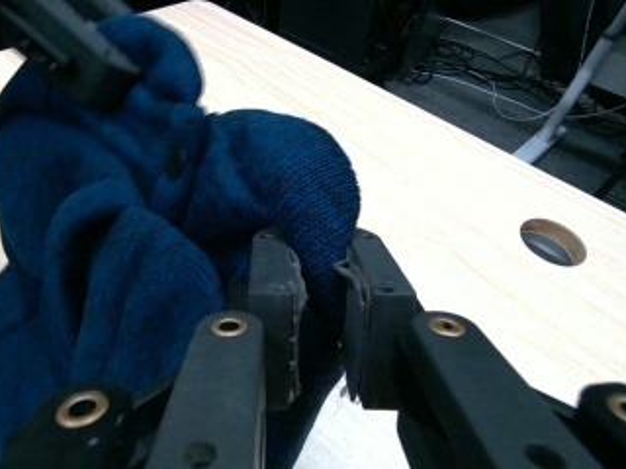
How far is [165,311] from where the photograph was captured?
95 mm

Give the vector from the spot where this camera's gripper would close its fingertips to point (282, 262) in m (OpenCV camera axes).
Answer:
(-0.005, -0.001, -0.032)

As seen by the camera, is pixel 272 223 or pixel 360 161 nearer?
pixel 272 223

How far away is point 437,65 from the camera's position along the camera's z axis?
1.974 meters

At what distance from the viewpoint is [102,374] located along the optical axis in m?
0.104

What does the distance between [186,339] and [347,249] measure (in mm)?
40

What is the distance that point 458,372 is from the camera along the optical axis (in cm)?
6.0

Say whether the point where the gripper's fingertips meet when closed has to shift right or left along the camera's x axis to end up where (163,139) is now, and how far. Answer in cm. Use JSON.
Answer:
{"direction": "left", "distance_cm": 4.5}

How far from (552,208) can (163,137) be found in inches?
14.05

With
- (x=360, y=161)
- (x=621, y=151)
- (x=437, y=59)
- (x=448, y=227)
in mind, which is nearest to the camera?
(x=448, y=227)

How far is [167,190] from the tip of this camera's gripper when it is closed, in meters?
0.044

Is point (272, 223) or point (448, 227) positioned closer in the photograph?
point (272, 223)

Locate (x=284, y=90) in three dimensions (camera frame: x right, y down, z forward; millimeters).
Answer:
(-31, -155, 456)

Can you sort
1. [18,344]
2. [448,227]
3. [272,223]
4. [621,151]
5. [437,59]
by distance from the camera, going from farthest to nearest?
[437,59] → [621,151] → [448,227] → [18,344] → [272,223]

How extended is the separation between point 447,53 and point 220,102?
1.934 metres

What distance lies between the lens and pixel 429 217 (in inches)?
13.92

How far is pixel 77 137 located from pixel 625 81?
1738 millimetres

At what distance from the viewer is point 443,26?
2067mm

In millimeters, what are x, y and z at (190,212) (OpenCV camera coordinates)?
(-32, -6, 107)

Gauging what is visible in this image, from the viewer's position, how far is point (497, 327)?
29.2 centimetres

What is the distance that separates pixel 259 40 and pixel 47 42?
440 millimetres

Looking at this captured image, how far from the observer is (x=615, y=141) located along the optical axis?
169.7 cm

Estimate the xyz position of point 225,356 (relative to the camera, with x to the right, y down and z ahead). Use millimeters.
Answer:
(-13, 17, 60)

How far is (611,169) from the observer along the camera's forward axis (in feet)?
5.171

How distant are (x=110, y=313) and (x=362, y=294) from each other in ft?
0.210

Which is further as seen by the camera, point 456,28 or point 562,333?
point 456,28

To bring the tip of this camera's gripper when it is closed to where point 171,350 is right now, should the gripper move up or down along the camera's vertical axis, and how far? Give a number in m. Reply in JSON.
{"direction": "down", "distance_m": 0.020}
